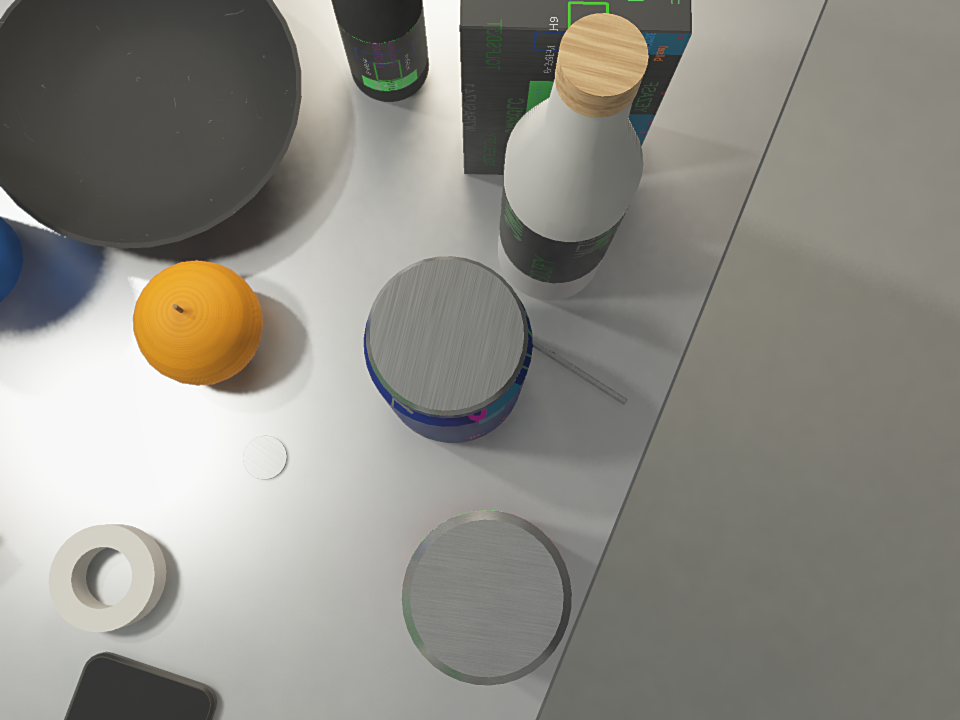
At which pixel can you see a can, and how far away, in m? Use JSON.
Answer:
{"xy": [486, 597], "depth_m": 0.398}

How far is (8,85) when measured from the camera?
523mm

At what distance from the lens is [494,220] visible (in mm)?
541

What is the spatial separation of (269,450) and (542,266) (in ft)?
0.606

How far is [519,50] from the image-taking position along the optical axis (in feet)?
1.311

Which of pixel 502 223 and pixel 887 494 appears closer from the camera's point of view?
pixel 502 223

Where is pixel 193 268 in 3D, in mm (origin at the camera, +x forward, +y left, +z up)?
(481, 149, 48)

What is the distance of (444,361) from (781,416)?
1012 mm

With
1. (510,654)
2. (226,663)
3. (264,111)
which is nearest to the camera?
(510,654)

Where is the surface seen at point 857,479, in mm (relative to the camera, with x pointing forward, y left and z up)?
(1297, -529, -167)

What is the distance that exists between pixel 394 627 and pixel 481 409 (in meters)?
0.161

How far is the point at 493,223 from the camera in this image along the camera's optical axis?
54.1cm

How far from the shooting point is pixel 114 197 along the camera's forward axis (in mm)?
534

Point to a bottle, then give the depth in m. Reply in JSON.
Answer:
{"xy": [573, 162], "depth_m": 0.363}

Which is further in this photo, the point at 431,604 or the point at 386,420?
the point at 386,420

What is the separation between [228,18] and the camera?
541 mm

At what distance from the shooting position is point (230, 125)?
1.790ft

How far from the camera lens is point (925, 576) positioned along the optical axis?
127.6 cm

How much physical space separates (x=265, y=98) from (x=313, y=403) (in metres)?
0.180
